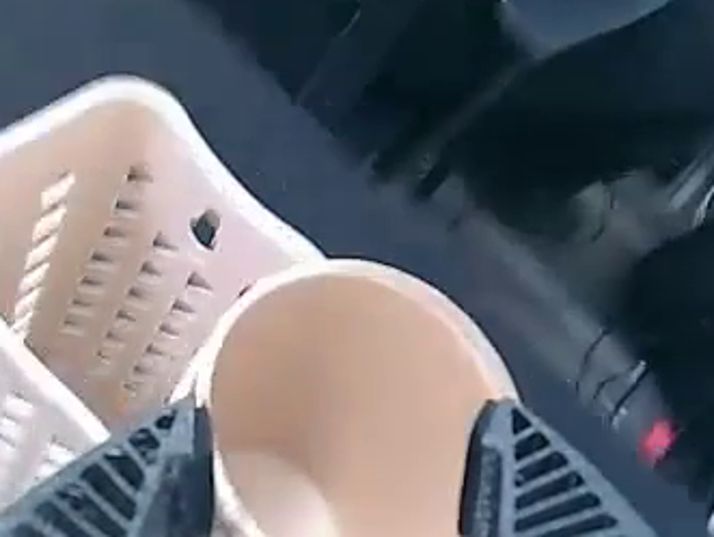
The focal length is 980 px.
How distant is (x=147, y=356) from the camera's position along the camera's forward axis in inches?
13.47

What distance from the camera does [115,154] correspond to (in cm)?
28.2

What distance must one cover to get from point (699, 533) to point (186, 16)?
13.21 inches

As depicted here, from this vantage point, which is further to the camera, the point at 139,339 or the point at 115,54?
the point at 115,54

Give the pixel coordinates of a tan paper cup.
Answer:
(346, 354)

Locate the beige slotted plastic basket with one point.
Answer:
(14,303)

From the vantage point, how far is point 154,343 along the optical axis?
33.5cm

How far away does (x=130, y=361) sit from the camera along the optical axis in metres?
0.347

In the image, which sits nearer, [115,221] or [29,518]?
[29,518]

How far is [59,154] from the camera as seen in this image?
26.1cm

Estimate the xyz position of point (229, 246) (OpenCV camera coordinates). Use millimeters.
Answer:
(-37, -6, 285)

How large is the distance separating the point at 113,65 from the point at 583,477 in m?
0.376

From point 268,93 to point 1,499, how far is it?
0.248 meters

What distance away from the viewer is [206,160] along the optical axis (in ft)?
0.893

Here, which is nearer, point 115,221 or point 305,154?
point 115,221

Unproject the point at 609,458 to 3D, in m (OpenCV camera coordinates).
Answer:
(0.111, 0.084, 0.446)

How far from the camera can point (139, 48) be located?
0.453m

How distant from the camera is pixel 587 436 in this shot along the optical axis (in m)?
0.448

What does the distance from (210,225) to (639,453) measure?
262 mm
